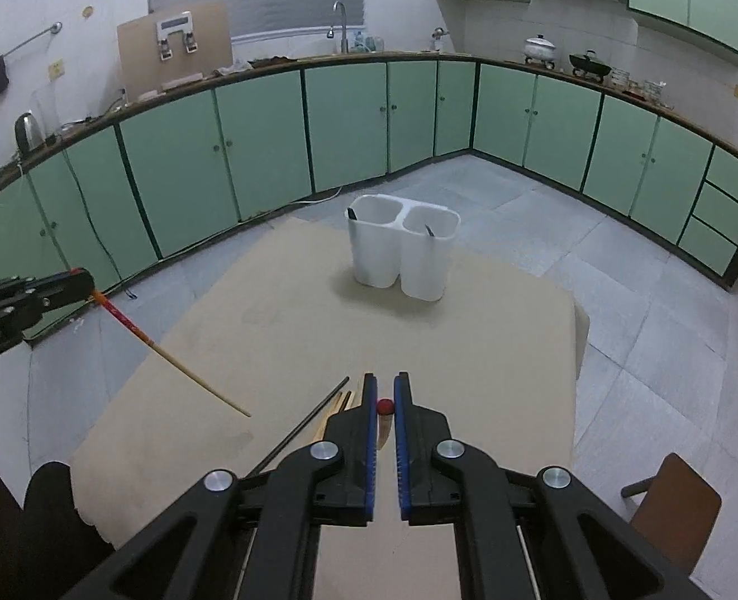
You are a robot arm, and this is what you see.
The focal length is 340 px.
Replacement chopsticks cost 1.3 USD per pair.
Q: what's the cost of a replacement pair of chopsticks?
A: 1.3 USD
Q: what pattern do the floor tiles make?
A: a grid of grey tiles with visible seams
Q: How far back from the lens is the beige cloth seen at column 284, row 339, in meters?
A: 0.46
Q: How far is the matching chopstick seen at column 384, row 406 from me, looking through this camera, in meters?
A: 0.12
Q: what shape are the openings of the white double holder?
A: They are rounded, like two cups joined side by side.
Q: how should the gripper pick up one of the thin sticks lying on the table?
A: Close the jaws gently across its narrow width so it doesn't roll or snap.
